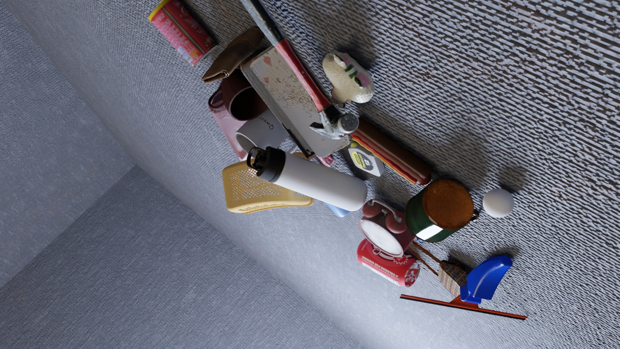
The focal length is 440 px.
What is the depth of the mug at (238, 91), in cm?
87.0
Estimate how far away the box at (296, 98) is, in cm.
79.2
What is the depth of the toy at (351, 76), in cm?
62.6
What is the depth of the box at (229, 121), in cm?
104.8
